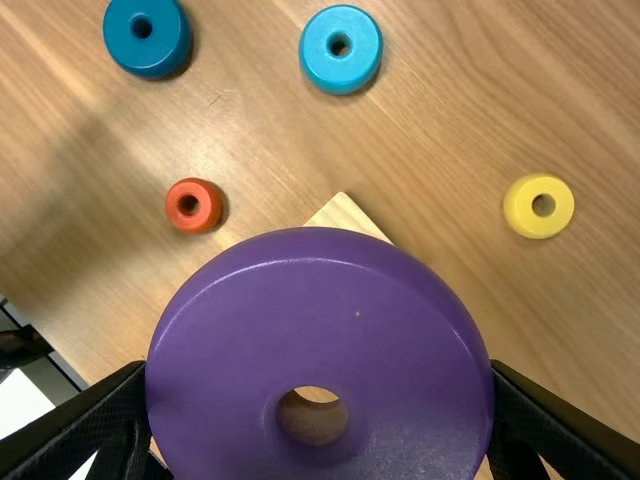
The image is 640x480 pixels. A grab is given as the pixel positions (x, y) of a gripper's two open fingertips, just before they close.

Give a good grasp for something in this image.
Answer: [[196, 245], [198, 165]]

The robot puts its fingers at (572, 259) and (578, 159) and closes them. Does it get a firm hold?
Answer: No

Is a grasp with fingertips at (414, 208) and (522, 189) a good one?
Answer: No

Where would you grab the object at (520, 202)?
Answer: [[532, 251], [533, 162]]

